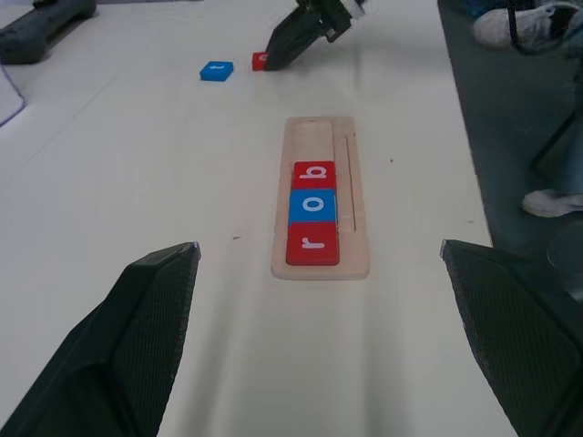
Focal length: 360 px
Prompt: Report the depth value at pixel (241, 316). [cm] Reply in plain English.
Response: Pixel (241, 316) sits 20.3 cm from the camera.

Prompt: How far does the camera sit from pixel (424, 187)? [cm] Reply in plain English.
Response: The camera is separated from pixel (424, 187) by 25.7 cm.

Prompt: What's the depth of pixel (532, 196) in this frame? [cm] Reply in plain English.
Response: Looking through the camera, pixel (532, 196) is about 110.7 cm away.

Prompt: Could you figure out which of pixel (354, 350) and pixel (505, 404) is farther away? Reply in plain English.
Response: Between pixel (354, 350) and pixel (505, 404), the more distant from the lens is pixel (354, 350).

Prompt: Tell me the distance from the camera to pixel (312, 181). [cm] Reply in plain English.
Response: The z-distance from the camera to pixel (312, 181) is 25.9 cm.

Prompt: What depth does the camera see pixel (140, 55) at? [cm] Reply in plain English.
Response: The depth at pixel (140, 55) is 45.7 cm.

